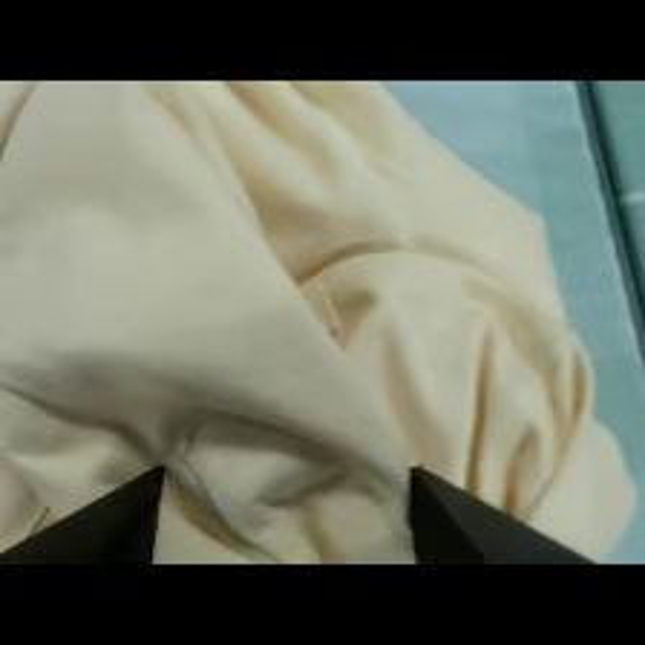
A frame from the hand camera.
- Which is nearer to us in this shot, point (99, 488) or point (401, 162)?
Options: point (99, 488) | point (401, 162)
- point (99, 488)
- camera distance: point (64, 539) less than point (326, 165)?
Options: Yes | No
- Yes
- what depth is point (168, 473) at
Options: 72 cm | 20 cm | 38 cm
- 20 cm
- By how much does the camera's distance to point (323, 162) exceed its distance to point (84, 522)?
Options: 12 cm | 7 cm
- 7 cm
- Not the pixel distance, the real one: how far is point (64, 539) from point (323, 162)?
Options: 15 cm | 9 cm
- 15 cm
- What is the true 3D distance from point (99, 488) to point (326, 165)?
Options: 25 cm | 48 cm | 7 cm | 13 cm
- 13 cm
